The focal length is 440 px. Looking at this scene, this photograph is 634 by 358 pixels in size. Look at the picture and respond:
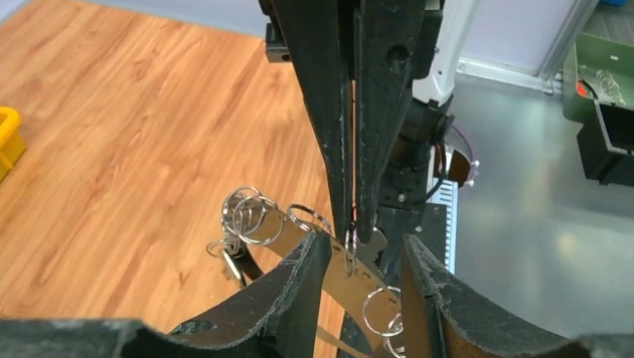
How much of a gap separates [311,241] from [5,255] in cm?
57.0

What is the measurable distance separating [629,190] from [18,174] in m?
0.920

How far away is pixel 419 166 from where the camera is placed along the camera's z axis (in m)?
0.649

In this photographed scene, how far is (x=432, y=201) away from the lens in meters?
0.632

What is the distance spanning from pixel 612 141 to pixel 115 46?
0.898 m

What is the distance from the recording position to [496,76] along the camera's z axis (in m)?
0.827

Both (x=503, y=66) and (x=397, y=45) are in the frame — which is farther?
(x=503, y=66)

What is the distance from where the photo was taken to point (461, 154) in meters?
0.688

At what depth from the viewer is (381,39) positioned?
139 mm

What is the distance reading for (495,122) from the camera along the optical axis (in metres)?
0.748

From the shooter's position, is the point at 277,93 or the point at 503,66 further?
the point at 503,66

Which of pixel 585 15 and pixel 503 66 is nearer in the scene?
pixel 585 15

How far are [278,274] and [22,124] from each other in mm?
736

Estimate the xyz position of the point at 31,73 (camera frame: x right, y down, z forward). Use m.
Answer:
(-0.466, -0.172, 0.769)

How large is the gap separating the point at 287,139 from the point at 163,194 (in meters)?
0.200

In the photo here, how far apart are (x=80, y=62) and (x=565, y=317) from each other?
85.8cm

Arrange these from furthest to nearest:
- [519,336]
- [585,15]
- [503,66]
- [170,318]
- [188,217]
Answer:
[503,66]
[585,15]
[188,217]
[170,318]
[519,336]

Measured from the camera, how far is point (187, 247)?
1.892 feet

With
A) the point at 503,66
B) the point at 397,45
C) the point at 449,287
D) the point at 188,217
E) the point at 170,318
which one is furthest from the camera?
the point at 503,66

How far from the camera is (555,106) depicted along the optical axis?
0.783m

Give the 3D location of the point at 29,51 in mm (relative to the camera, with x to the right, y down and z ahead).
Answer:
(-489, -218, 803)

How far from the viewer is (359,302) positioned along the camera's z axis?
0.195 metres

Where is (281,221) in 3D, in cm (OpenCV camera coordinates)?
(-1.5, 1.9, 19.1)
